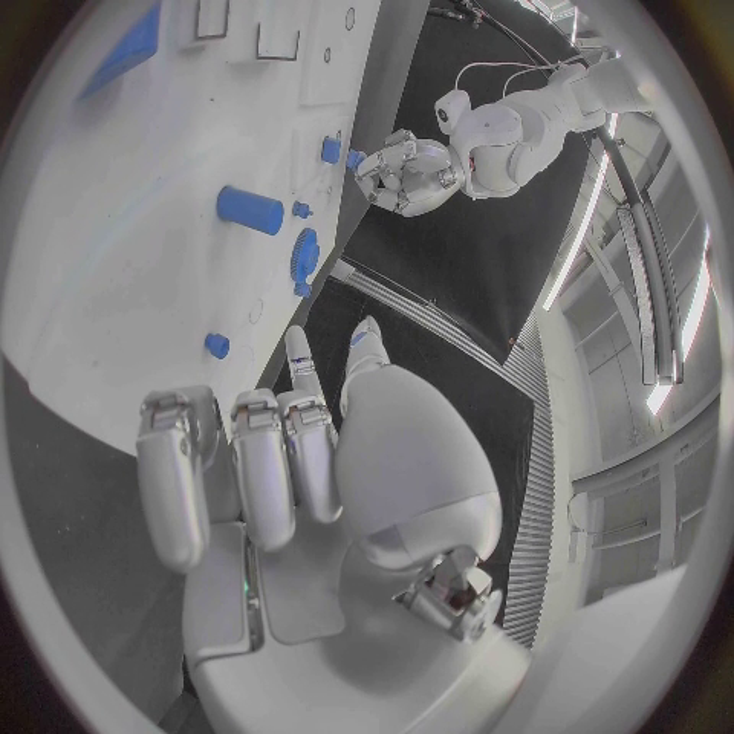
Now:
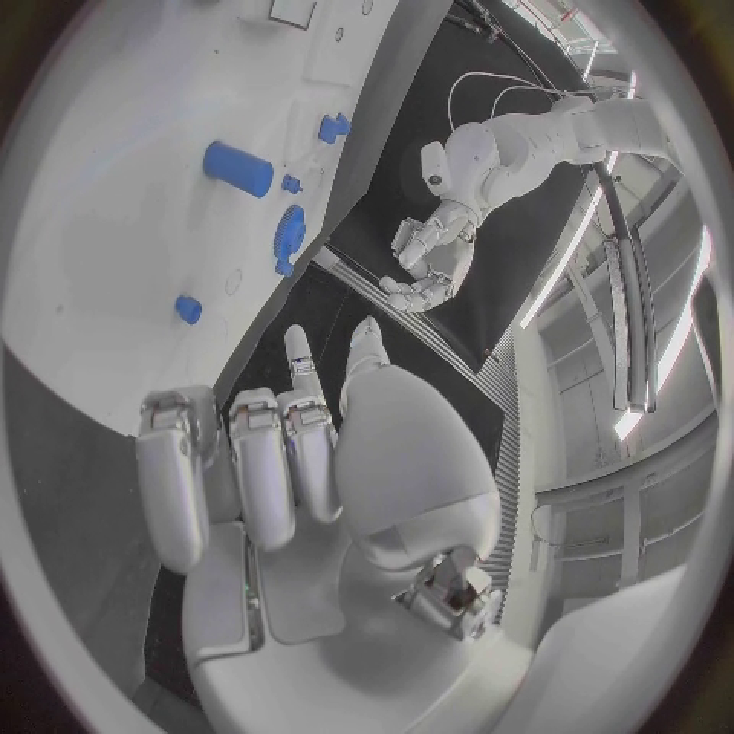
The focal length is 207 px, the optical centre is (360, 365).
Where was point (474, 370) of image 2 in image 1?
[500, 362]
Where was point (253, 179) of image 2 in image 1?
[265, 220]
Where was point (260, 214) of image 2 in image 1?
[275, 244]
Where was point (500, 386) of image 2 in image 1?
[528, 374]
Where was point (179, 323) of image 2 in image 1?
[209, 359]
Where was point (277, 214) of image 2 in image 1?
[291, 240]
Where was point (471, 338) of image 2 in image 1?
[495, 329]
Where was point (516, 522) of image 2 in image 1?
[552, 514]
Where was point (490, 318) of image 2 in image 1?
[511, 307]
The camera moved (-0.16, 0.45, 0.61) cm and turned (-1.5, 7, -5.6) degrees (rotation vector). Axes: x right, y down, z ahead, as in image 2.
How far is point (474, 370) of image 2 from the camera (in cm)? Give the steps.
Same point in image 1: (500, 362)
Lens distortion: too large to triangulate
Estimated depth: about 127.8 cm
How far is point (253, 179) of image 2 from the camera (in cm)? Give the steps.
Same point in image 1: (265, 220)
Lens distortion: too large to triangulate
Estimated depth: about 7.7 cm
